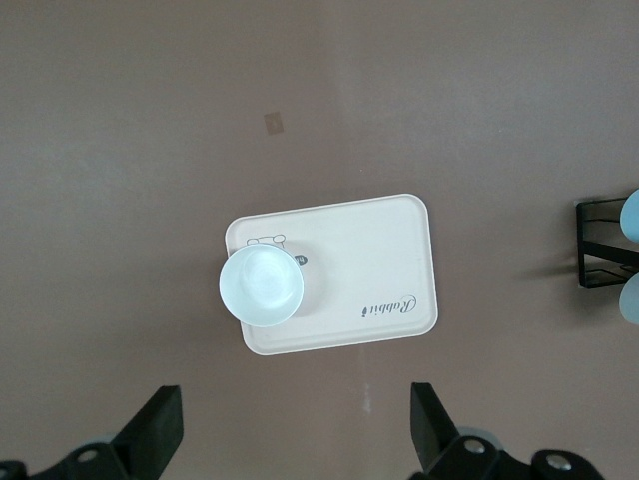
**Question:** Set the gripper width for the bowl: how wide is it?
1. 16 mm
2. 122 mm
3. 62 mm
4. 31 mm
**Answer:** 2.

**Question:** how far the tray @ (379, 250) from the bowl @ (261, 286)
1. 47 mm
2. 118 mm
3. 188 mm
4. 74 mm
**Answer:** 3.

